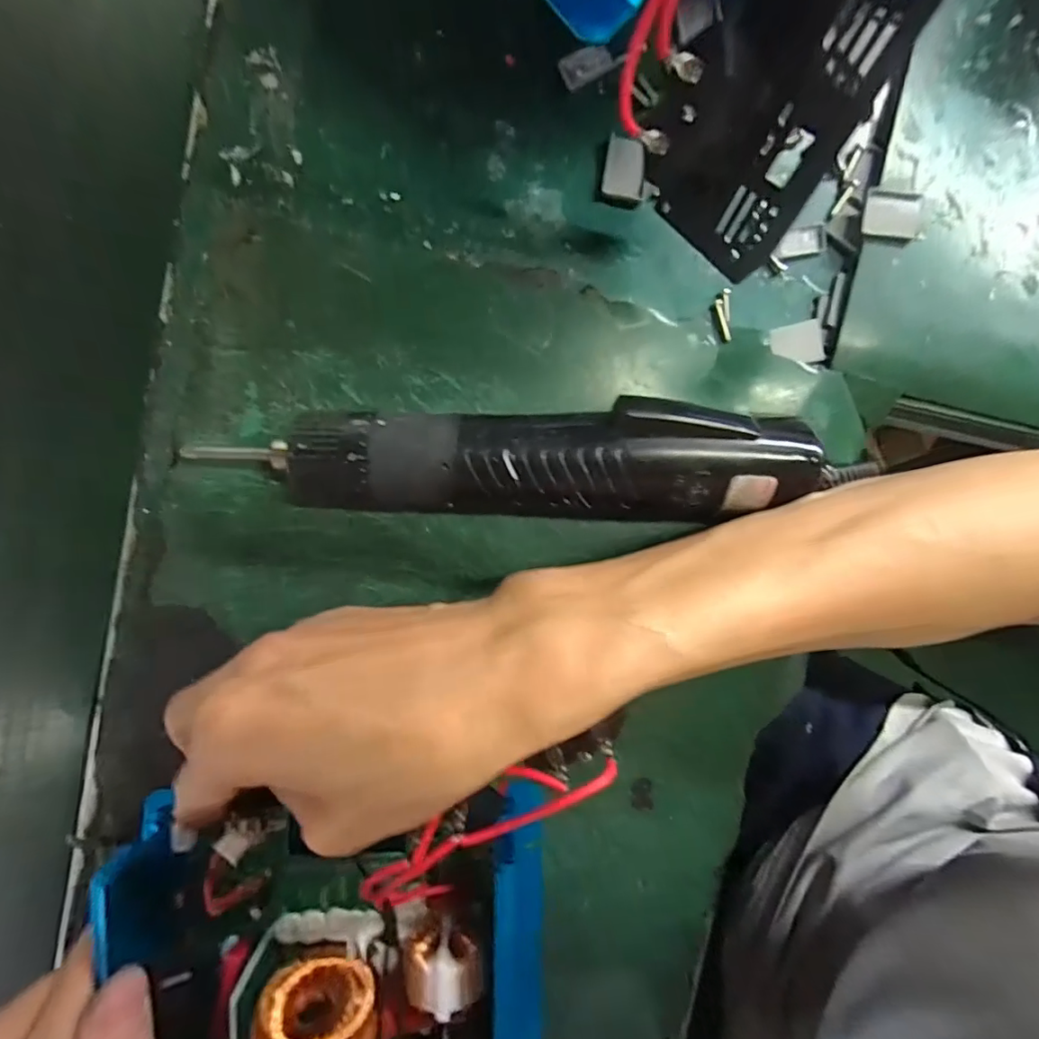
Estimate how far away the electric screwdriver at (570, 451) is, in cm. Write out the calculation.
Edge pixels: (198, 447), (874, 475)
Real size parallel to the image plane ≈ 26.2 cm
Size in the image = √((874 − 198)² + (475 − 447)²) = 677 px
Focal length ≈ 520 px
Depth = focal length × real size / size in the image = 520 × 26.2 / 677 = 20.1 cm
